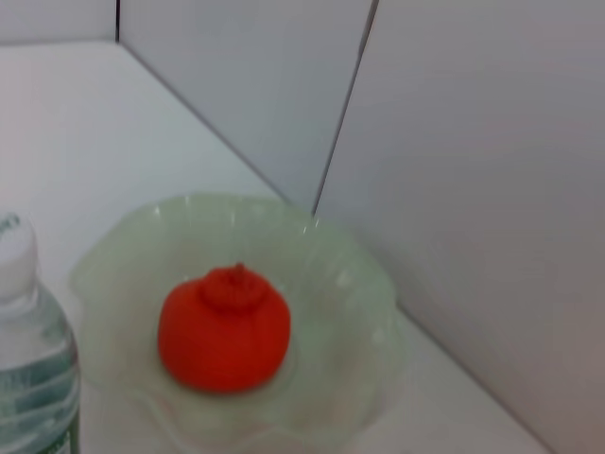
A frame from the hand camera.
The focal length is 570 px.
the orange breadth - 84 mm
3D dist the orange at [223, 328] to the bottle at [28, 356] - 146 mm
